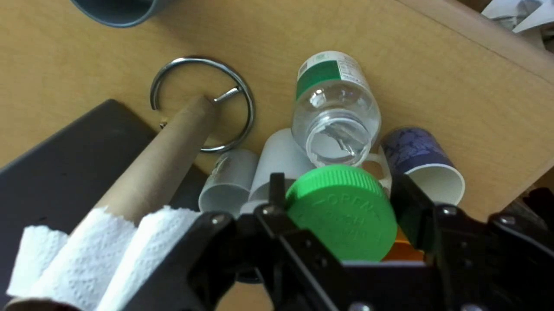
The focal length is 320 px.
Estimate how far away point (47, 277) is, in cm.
17.1
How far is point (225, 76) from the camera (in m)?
0.39
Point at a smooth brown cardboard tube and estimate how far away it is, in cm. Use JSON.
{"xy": [143, 189], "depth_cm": 23.6}
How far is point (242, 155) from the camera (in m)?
0.42
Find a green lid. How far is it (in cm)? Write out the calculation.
Pixel: (337, 200)
Opposite edges: (303, 175), (391, 246)
Size in pixels = √((391 − 303)² + (246 − 175)²) = 113 px
Real size ≈ 5.6 cm
Depth = focal length × real size / size in pixels = 320 × 5.6 / 113 = 15.9 cm
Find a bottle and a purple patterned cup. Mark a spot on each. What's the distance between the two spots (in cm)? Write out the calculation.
Bottle: pixel (337, 115), depth ≈ 26.1 cm
Purple patterned cup: pixel (416, 156), depth ≈ 34.8 cm
Difference in the image plane ≈ 10.7 cm
Depth difference = 34.8 − 26.1 = 8.7 cm
Total distance = √(difference in the image plane² + depth difference²) = √(10.7² + 8.7²) = 13.8 cm
